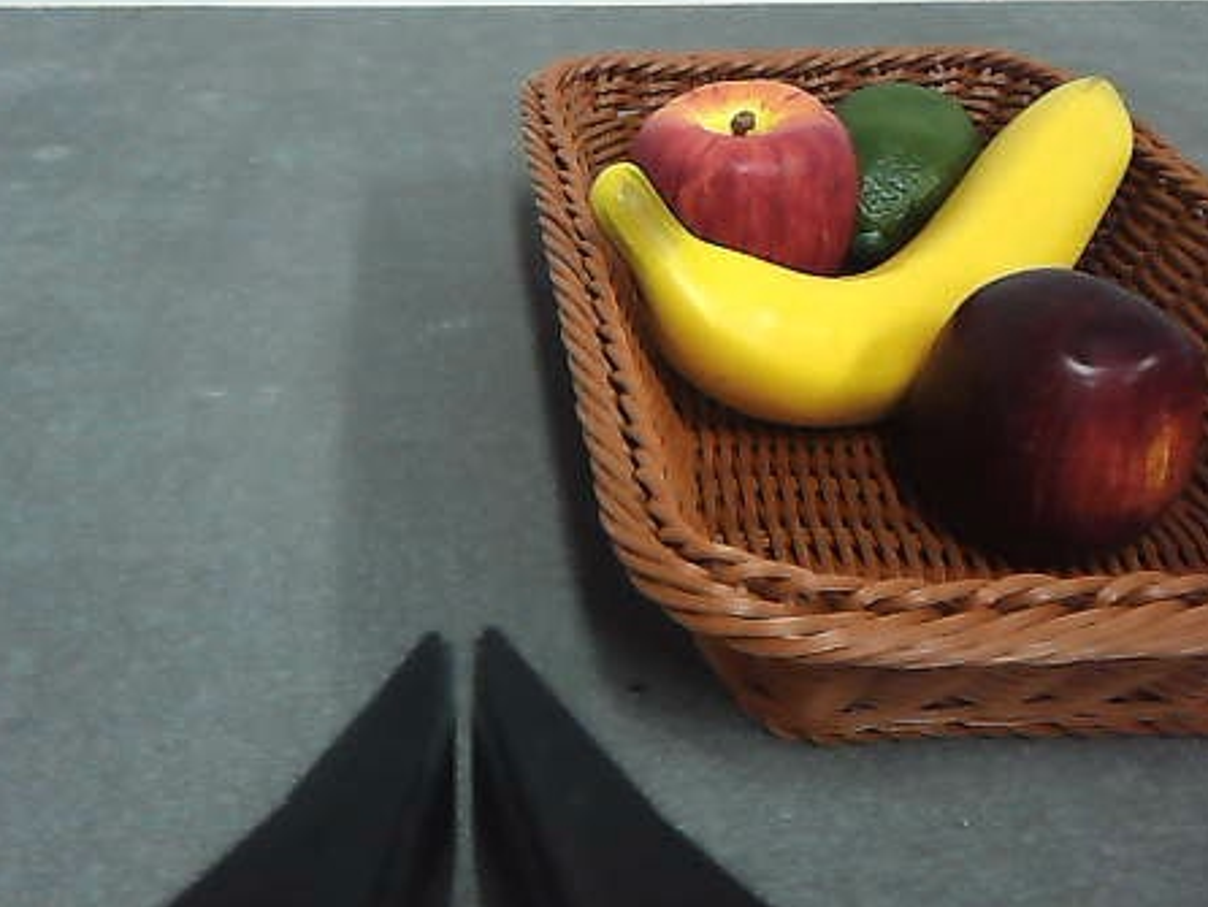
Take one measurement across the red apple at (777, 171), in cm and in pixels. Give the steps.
Physical span ~ 6.5 cm
Edge pixels: (641, 128), (858, 197)
Span in the image = sqrt((858 - 641)**2 + (197 - 128)**2) = 228 px
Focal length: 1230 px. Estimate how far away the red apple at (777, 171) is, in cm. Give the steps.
Distance = focal length * physical span / span in the image = 1230 * 6.5 / 228 = 35.1 cm
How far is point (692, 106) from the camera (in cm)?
36.7
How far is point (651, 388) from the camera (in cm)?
29.5
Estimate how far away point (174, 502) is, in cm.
32.3
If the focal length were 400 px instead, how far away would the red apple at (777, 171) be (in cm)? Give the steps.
Distance = focal length * physical span / span in the image = 400 * 6.5 / 228 = 11.4 cm
